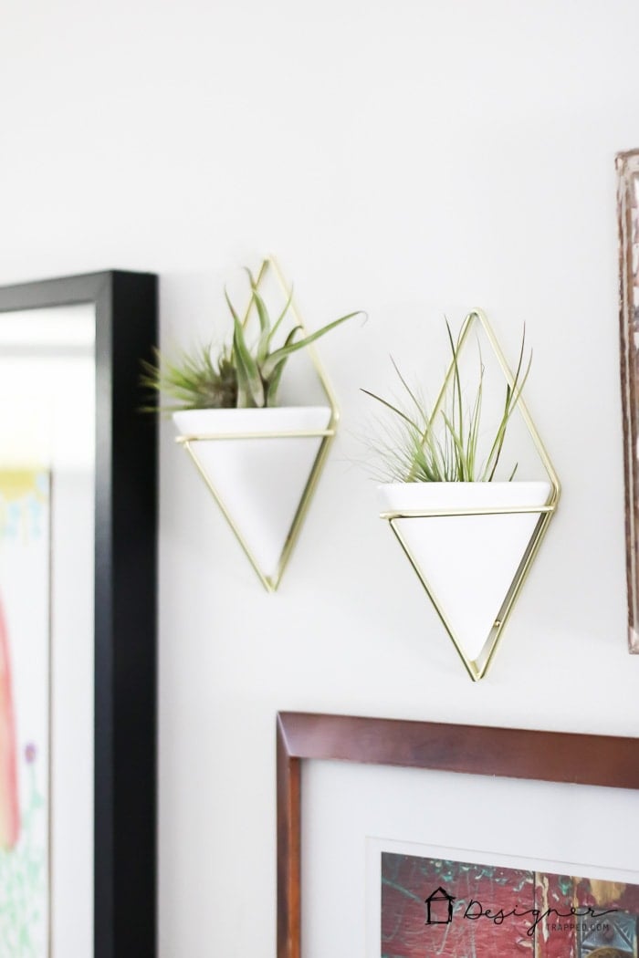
What is the true length of the gold geometric wall planter @ x=475, y=536, not its size in pixels, in cm? Roughly is fine. around 18 cm
